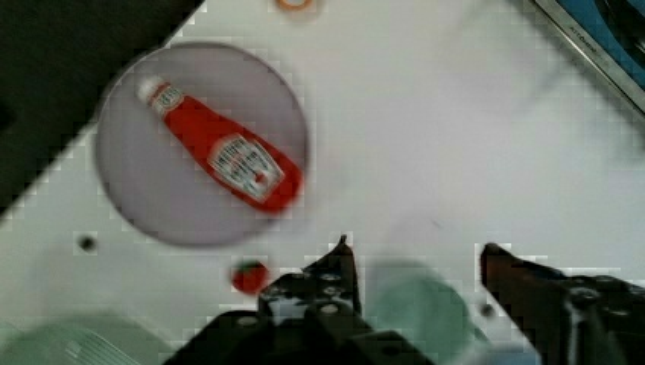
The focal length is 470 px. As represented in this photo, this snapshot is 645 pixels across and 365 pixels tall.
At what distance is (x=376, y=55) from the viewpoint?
57.9cm

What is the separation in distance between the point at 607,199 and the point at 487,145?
6.59 inches

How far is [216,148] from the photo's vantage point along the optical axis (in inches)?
21.01

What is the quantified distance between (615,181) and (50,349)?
72.9 centimetres

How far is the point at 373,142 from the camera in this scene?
582 mm

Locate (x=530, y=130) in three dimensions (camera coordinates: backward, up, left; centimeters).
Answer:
(-58.7, 5.8, -24.8)

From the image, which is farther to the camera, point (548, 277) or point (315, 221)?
point (315, 221)

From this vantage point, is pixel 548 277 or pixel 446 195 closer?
pixel 548 277

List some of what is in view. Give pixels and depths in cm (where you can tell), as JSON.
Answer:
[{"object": "small red fruit", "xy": [250, 276], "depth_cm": 58.4}, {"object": "ketchup bottle", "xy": [221, 155]}, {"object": "green mug", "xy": [422, 303]}]

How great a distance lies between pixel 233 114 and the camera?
0.561 m

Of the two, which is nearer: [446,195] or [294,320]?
[294,320]

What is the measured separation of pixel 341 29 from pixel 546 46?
25.4cm

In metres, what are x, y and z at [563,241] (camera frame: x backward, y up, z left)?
(-0.593, -0.081, -0.292)

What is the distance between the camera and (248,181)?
1.766 ft

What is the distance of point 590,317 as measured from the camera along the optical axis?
0.109m

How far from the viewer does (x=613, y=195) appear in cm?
59.4

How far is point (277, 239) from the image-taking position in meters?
0.583

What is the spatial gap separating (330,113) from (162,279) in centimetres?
29.2
